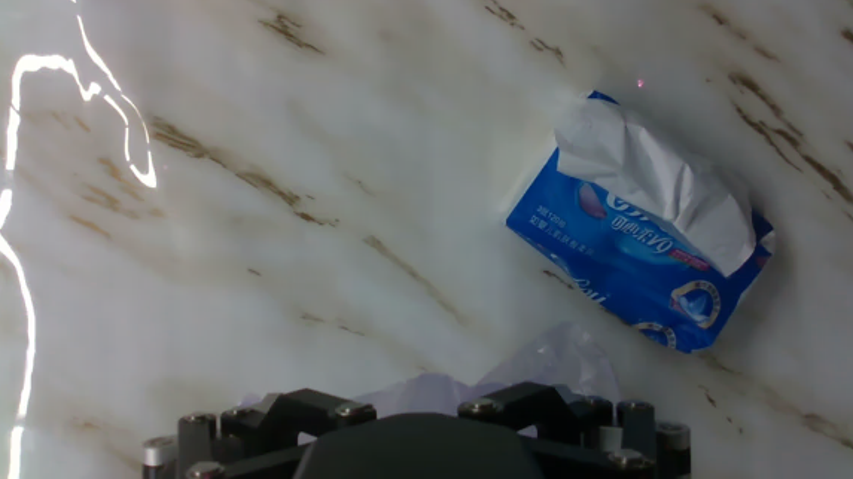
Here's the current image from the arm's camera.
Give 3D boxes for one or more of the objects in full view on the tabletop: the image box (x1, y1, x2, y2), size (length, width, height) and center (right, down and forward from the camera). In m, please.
1. blue tissue pack: [506, 149, 774, 353], [0.138, 0.088, 0.055], [0.120, -0.001, 0.395] m

